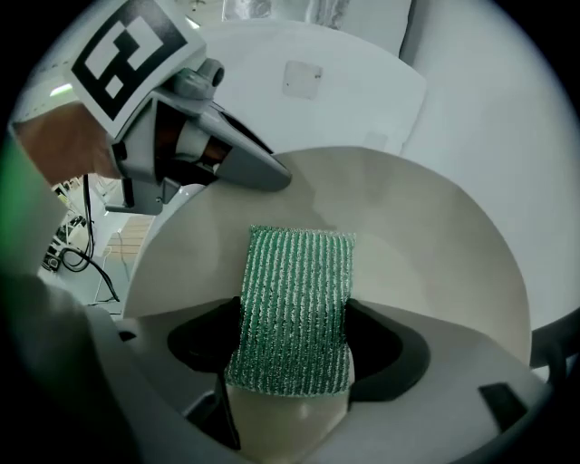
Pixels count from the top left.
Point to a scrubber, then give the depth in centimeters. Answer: (295, 308), 7.5 centimetres
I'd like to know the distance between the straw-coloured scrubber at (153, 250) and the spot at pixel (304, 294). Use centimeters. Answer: I don't see a straw-coloured scrubber.
